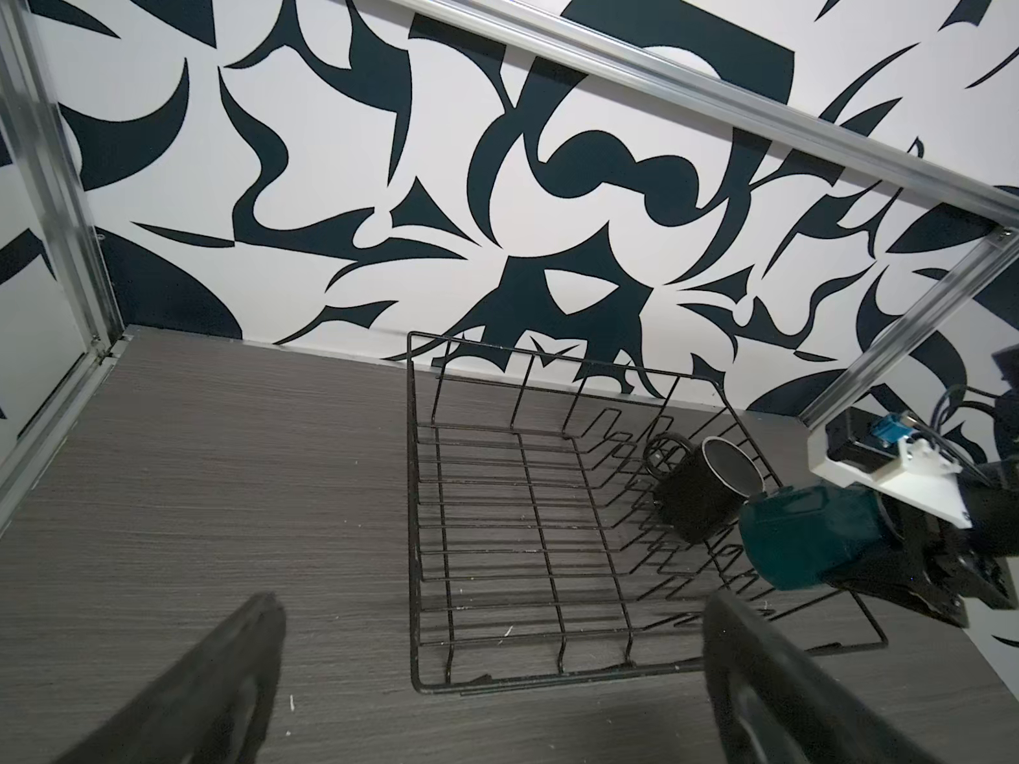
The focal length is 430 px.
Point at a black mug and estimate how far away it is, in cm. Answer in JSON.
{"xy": [707, 484], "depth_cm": 48.2}
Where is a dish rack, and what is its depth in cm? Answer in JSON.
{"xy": [560, 590], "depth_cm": 46.2}
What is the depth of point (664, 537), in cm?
55.2
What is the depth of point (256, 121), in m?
0.422
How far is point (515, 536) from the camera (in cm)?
48.9
